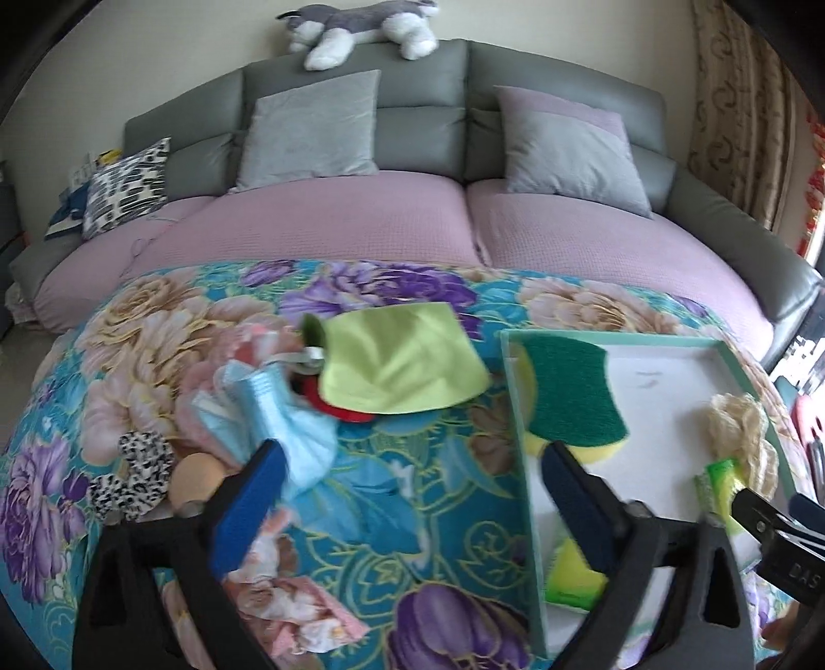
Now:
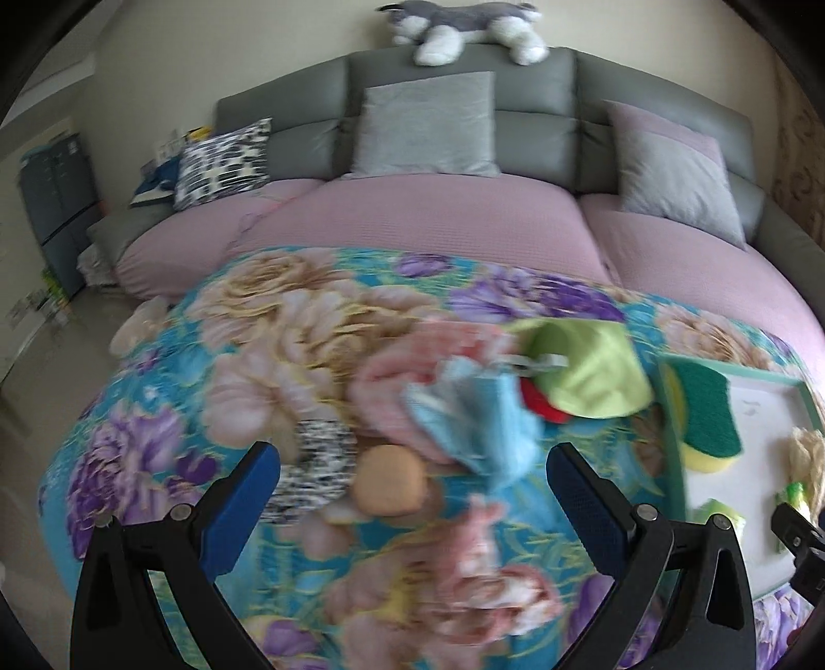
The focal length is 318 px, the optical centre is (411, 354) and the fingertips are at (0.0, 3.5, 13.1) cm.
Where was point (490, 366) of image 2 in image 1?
[261, 367]
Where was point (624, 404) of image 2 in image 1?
[449, 393]
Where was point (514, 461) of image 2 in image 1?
[294, 465]
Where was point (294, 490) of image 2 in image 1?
[118, 496]
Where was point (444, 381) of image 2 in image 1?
[219, 386]
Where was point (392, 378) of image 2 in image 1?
[196, 388]
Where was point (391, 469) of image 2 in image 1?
[197, 476]
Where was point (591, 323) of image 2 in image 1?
[413, 307]
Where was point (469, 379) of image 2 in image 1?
[235, 382]
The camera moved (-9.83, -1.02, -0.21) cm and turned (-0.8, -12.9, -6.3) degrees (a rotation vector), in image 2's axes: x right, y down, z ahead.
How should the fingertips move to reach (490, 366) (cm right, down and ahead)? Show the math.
Match in image 1: (261, 367)
Lens distortion: too large to triangulate
Depth by eye ≈ 18.9 cm
Right of the camera = (x - centre x) · depth / focal length = (490 - 411) · 18.9 / 318 = 4.7 cm
Down from the camera = (y - centre y) · depth / focal length = (366 - 354) · 18.9 / 318 = 0.7 cm
From the fingertips = (right, down, depth) - fingertips = (4.7, 0.7, 18.9) - (0.0, 3.5, 13.1) = (4.7, -2.8, 5.8) cm
Between the fingers? no
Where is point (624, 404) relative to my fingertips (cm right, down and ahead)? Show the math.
Match in image 1: (449, 393)
Lens distortion: too large to triangulate
Depth by eye ≈ 20.9 cm
Right of the camera ≈ 17.0 cm
Down from the camera ≈ 4.0 cm
From the fingertips = (right, down, depth) - fingertips = (17.0, 4.0, 20.9) - (0.0, 3.5, 13.1) = (17.0, 0.5, 7.8) cm
Between the fingers? no
